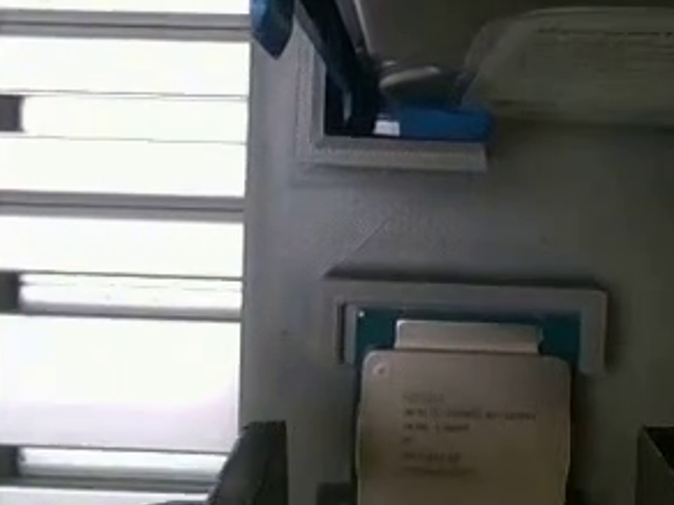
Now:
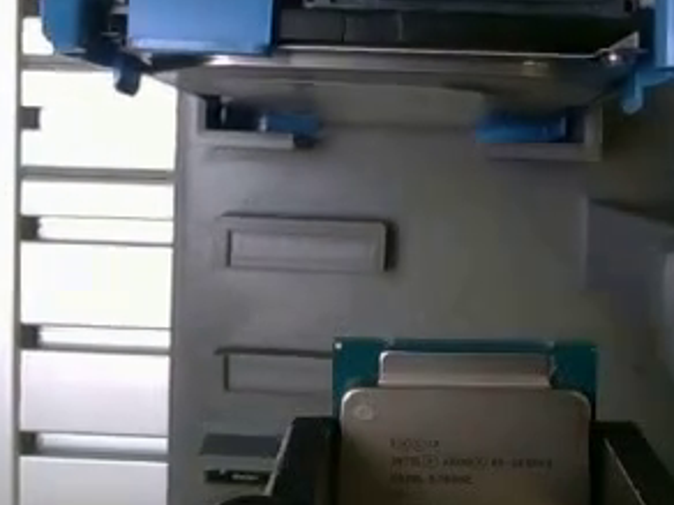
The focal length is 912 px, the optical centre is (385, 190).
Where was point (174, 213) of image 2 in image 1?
[243, 266]
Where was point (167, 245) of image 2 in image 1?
[229, 318]
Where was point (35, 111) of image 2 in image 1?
[14, 102]
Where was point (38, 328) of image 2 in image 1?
[20, 449]
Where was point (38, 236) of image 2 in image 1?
[19, 303]
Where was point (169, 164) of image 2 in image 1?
[237, 193]
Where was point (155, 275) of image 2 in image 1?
[211, 368]
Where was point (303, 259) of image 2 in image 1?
[466, 350]
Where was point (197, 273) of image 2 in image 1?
[284, 369]
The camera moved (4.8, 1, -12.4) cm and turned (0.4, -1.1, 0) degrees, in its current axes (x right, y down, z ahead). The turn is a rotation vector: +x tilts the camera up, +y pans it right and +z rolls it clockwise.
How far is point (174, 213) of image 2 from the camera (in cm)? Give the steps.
In image 1: (243, 266)
Lens distortion: small
With the camera's turn undone = (243, 266) rotated by (-0.4, 1.1, 0) degrees = (261, 272)
Shift in x = 261 - 174 = 87 px
Pixels from centre = 261 - 385 = -124 px
Depth = (focal length × move right - pixels from centre × move ahead) / shift = (912 × 4.8 - (-124) × (-12.4)) / 87 = (4377.6 - 1537.6) / 87 = 2840 / 87 = 32.6 cm
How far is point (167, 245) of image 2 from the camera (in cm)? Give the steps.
In image 1: (229, 318)
Lens distortion: small
With the camera's turn undone = (229, 318) rotated by (-0.4, 1.1, 0) degrees = (247, 324)
Shift in x = 247 - 167 = 80 px
Pixels from centre = 247 - 385 = -138 px
Depth = (focal length × move right - pixels from centre × move ahead) / shift = (912 × 4.8 - (-138) × (-12.4)) / 80 = (4377.6 - 1711.2) / 80 = 2666.4 / 80 = 33.3 cm
